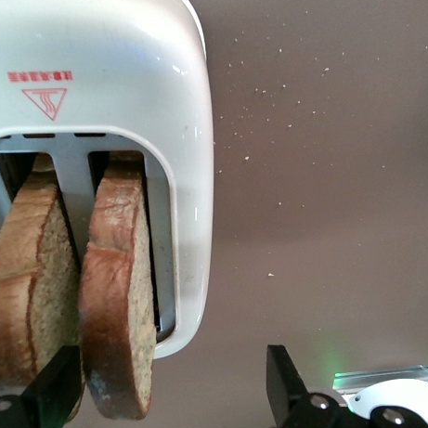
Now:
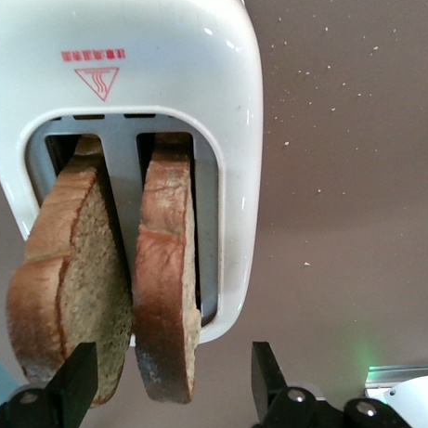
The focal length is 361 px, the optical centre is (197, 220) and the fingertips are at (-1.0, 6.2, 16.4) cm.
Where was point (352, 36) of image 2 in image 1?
[304, 58]
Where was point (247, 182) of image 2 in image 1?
[199, 198]
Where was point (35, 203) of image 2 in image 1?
out of view
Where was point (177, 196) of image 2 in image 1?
[126, 213]
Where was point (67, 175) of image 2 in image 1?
[27, 191]
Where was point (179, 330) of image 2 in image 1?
[126, 346]
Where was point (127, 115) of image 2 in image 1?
[77, 134]
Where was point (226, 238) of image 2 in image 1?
[180, 253]
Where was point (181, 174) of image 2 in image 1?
[131, 191]
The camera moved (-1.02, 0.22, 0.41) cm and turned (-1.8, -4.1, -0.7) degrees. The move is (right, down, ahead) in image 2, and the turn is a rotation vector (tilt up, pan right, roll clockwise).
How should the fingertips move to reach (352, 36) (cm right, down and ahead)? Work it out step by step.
Match in image 1: (304, 58)
Lens distortion: small
With the camera's turn undone = (304, 58) rotated by (1.8, 4.1, 0.7) degrees = (337, 41)
Disparity in x = 337 - 352 = -15 px
Pixels from centre = 337 - 197 = 140 px
Depth = (focal length × move right - pixels from centre × move ahead) / disparity = (361 × (-1.02) - 140 × 0.41) / (-15) = (-368.22 - 57.4) / (-15) = -425.62 / (-15) = 28.4 cm
Right of the camera ≈ 12.3 cm
Down from the camera ≈ -14.7 cm
Offset = (right, down, depth) - fingertips = (12.3, -14.7, 28.4) - (-1.0, 6.2, 16.4) = (13.3, -20.9, 12.0) cm
If I closed now, would that point be between the fingertips? no
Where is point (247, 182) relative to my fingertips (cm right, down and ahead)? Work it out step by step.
Match in image 1: (199, 198)
Lens distortion: small
With the camera's turn undone = (199, 198) rotated by (1.8, 4.1, 0.7) degrees = (225, 187)
Disparity in x = 225 - 247 = -22 px
Pixels from centre = 225 - 197 = 28 px
Depth = (focal length × move right - pixels from centre × move ahead) / disparity = (361 × (-1.02) - 28 × 0.41) / (-22) = (-368.22 - 11.48) / (-22) = -379.7 / (-22) = 17.3 cm
Right of the camera = (x - centre x) × depth / focal length = (247 - 197) × 17.3 / 361 = 2.4 cm
Down from the camera = (y - centre y) × depth / focal length = (182 - 220) × 17.3 / 361 = -1.8 cm
Offset = (right, down, depth) - fingertips = (2.4, -1.8, 17.3) - (-1.0, 6.2, 16.4) = (3.4, -8.0, 0.9) cm
If I closed now, would that point be between the fingertips? no
